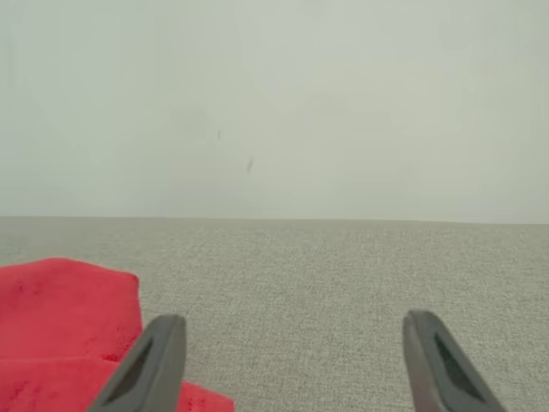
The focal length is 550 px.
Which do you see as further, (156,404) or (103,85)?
(103,85)

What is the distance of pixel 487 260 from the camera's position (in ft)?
1.251

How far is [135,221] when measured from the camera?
19.50 inches

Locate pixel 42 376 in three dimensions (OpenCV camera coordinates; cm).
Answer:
(-8.0, 5.9, 18.7)

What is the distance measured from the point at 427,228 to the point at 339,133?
0.706ft

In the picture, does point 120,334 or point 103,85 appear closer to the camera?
point 120,334

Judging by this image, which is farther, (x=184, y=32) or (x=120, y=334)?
(x=184, y=32)

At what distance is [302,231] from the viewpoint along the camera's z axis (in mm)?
457

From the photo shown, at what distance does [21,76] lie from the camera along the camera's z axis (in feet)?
2.240

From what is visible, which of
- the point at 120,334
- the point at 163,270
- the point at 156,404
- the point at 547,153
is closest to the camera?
the point at 156,404

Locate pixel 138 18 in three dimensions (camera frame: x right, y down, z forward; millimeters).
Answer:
(-142, -195, 640)

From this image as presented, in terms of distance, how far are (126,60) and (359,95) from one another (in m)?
0.259

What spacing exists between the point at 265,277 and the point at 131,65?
38.1cm

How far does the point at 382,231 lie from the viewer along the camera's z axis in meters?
0.451

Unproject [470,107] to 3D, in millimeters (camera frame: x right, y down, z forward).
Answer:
(213, -106, 607)

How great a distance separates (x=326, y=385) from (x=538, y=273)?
0.187 metres

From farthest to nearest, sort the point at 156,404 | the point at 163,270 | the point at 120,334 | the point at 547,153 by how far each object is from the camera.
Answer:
the point at 547,153, the point at 163,270, the point at 120,334, the point at 156,404

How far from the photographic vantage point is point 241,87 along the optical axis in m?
0.643

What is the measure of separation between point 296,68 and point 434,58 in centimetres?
14.6

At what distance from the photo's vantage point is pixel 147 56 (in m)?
0.650

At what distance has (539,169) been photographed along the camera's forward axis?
24.16 inches

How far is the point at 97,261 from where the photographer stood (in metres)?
0.407

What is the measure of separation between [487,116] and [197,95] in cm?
32.0
